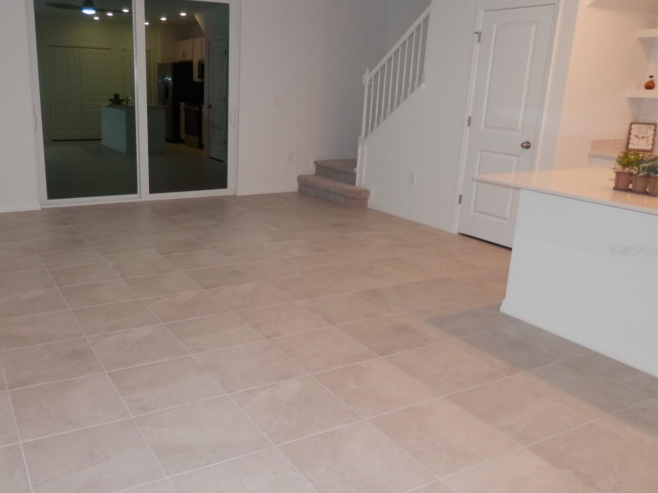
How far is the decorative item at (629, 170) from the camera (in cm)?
355.8
